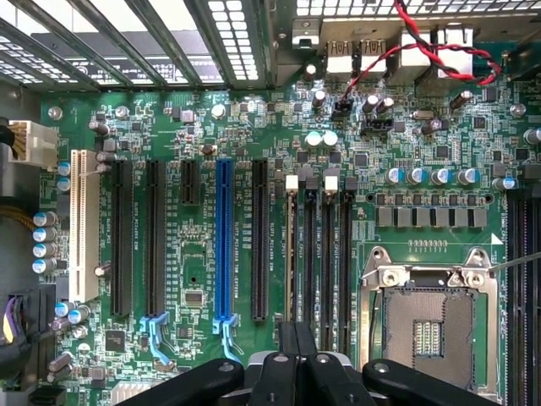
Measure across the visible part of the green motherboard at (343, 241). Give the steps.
Physical size ≈ 23.6 cm
Opposite edges: (99, 245), (505, 239)
Size in the image = √((505 − 99)² + (245 − 239)²) = 406 px
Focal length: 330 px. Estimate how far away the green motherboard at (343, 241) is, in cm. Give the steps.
Depth = focal length × physical size ÷ size in the image = 330 × 23.6 ÷ 406 = 19.2 cm
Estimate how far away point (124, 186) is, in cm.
19.1
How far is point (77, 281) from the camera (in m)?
0.18
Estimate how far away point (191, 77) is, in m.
0.18
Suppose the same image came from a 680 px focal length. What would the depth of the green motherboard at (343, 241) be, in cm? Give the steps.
Depth = focal length × physical size ÷ size in the image = 680 × 23.6 ÷ 406 = 39.5 cm
